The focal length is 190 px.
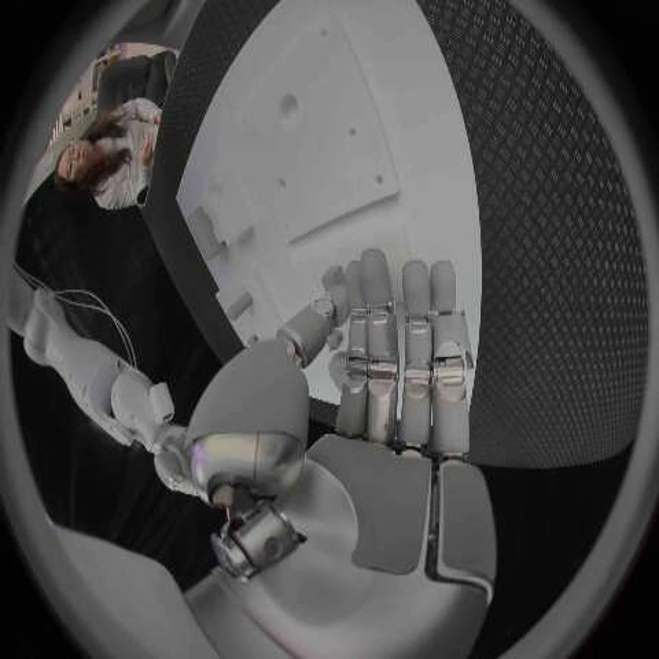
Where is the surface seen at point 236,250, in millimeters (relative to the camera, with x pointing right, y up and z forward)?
(-123, 84, 216)

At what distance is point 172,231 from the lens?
296mm

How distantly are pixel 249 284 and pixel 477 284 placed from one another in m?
0.24

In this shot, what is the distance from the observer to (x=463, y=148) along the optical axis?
0.236 feet

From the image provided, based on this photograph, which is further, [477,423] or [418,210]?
[477,423]

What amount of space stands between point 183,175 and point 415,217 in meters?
0.32

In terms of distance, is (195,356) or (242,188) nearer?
(242,188)

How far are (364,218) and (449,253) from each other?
64 mm

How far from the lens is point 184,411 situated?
3.160 ft

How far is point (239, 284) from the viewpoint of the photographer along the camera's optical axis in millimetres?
239

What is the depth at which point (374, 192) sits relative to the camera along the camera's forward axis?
0.354 ft

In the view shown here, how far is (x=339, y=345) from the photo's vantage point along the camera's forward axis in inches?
8.53

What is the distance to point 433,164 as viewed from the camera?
0.282 feet

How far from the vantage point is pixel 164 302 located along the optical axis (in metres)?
0.77

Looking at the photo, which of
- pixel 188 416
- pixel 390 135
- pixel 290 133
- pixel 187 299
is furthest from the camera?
pixel 188 416

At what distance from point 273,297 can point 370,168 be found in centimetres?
16.6

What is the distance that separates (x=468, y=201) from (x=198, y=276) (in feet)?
1.44

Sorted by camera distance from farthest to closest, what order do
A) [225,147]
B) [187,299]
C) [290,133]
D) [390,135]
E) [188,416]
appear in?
1. [188,416]
2. [187,299]
3. [225,147]
4. [290,133]
5. [390,135]

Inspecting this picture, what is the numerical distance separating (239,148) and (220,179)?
37mm

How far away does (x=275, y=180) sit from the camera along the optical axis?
13.6 cm

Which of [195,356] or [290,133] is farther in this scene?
[195,356]

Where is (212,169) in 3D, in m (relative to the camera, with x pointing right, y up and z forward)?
(-0.144, 0.156, 0.165)

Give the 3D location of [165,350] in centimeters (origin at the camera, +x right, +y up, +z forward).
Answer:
(-96.0, -9.1, 82.3)
